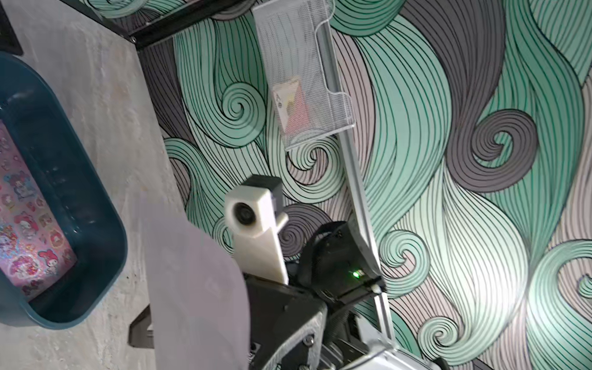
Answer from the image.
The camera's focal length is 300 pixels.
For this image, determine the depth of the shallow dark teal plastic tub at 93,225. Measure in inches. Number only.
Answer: 14
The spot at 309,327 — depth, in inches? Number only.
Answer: 8
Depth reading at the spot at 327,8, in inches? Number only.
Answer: 26
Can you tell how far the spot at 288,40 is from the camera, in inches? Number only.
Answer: 26
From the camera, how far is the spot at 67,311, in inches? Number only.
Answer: 11
